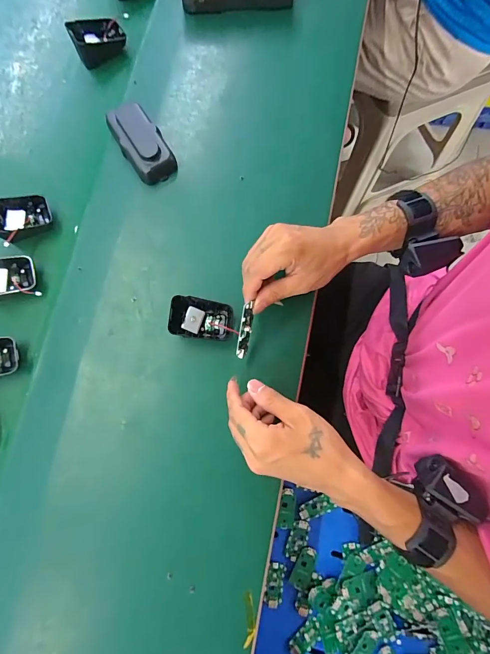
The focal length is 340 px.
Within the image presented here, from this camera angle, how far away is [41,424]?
0.380 metres

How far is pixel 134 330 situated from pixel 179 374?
7.3 cm

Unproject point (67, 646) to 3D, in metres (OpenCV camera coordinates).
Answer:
(-0.174, 0.312, 0.336)

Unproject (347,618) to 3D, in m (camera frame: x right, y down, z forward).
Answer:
(0.162, 0.461, 0.544)

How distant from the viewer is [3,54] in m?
0.484

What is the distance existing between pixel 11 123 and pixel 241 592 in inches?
25.48

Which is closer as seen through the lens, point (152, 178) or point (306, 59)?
point (152, 178)

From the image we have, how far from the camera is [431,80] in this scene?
0.660 meters

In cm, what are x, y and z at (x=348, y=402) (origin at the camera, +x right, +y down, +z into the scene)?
(16.2, 11.7, 53.8)

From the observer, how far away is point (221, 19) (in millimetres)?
491

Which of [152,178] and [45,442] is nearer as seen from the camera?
[45,442]

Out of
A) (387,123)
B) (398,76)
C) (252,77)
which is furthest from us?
(387,123)

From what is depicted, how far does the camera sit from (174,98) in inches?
18.17

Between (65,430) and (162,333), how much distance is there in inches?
5.80

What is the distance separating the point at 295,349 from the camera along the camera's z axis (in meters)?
0.400

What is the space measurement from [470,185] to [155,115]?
0.387 m

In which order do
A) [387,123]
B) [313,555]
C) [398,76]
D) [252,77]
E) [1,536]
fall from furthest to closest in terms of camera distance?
[387,123], [398,76], [313,555], [252,77], [1,536]

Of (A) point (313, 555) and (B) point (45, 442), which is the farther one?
(A) point (313, 555)

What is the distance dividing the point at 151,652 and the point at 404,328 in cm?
46.3

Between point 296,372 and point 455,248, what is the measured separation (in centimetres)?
22.1

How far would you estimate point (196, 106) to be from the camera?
0.460 meters

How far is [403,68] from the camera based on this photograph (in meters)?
0.663

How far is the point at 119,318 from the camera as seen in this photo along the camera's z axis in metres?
0.399
